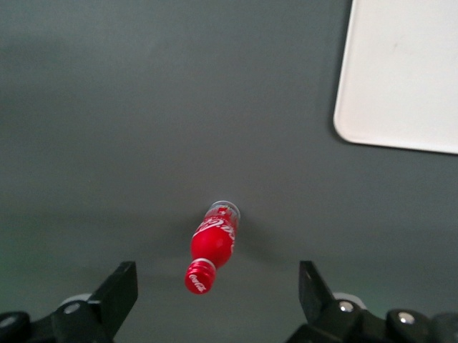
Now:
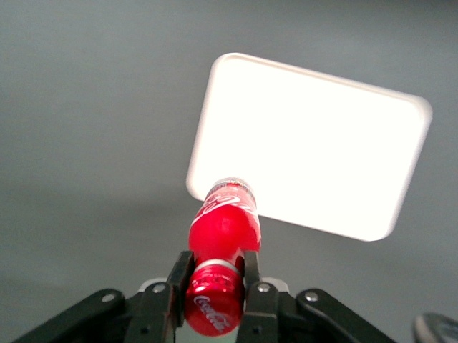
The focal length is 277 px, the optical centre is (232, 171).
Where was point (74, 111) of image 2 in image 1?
[162, 51]
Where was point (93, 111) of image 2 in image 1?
[186, 46]
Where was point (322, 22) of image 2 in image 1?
out of view
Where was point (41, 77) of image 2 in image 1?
[117, 12]
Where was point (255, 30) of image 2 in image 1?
out of view
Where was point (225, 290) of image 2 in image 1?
moved
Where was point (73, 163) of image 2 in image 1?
[166, 119]
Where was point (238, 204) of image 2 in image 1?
moved
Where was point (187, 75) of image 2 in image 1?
out of view
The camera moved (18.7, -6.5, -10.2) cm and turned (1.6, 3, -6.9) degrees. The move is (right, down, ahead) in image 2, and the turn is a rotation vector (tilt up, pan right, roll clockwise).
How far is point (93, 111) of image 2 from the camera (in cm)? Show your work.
Same point in image 1: (186, 46)
Lens distortion: small
With the camera's turn undone = (186, 46) rotated by (-1.6, -3, 6.9) degrees = (187, 49)
Disparity in x = 187 - 93 = 94 px
Pixels from centre = 187 - 232 = -45 px
Depth = (focal length * move right - pixels from centre * move ahead) / disparity = (277 * 18.7 - (-45) * (-10.2)) / 94 = (5179.9 - 459) / 94 = 4720.9 / 94 = 50.2 cm
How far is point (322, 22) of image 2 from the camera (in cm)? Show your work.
Same point in image 1: out of view, so can't triangulate
Depth by eye ≈ 45.7 cm
